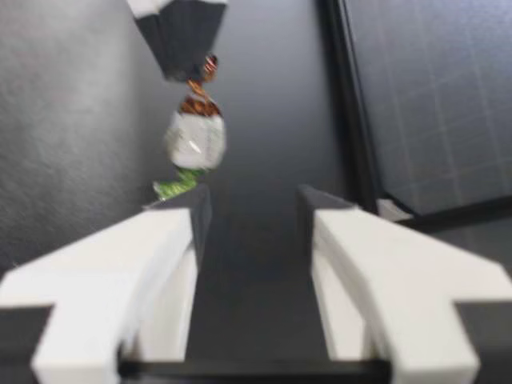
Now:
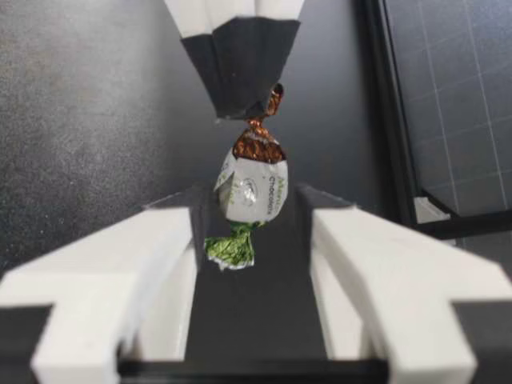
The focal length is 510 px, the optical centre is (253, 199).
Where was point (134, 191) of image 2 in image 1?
[108, 182]
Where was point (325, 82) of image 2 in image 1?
[291, 90]
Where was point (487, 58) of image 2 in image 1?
[440, 69]
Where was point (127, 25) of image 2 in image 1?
[104, 31]
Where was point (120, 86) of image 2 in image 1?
[97, 86]
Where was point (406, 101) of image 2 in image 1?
[368, 109]
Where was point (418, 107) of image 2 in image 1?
[379, 115]
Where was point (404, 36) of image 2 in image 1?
[365, 50]
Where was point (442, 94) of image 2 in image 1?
[401, 103]
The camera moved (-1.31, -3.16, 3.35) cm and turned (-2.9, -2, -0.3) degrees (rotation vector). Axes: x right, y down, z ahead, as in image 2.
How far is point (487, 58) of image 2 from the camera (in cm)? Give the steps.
Match in image 1: (440, 69)
Lens distortion: small
Corrected for the turn = (440, 69) rotated by (2.9, 2, 0.3) degrees = (464, 40)
Disparity in x = 464 - 487 = -23 px
Pixels from centre = 464 - 253 = 211 px
Depth = (focal length * move right - pixels from centre * move ahead) / disparity = (510 * (-1.31) - 211 * 3.35) / (-23) = (-668.1 - 706.85) / (-23) = -1374.95 / (-23) = 59.8 cm
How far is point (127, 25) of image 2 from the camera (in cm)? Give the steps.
Match in image 1: (104, 31)
Lens distortion: small
Corrected for the turn = (104, 31) rotated by (2.9, 2, 0.3) degrees = (122, 3)
Disparity in y = 3 - 25 = -22 px
Pixels from centre = 3 - 199 = -196 px
Depth = (focal length * move down - pixels from centre * move ahead) / disparity = (510 * (-3.16) - (-196) * 3.35) / (-22) = (-1611.6 - (-656.6)) / (-22) = -955 / (-22) = 43.4 cm
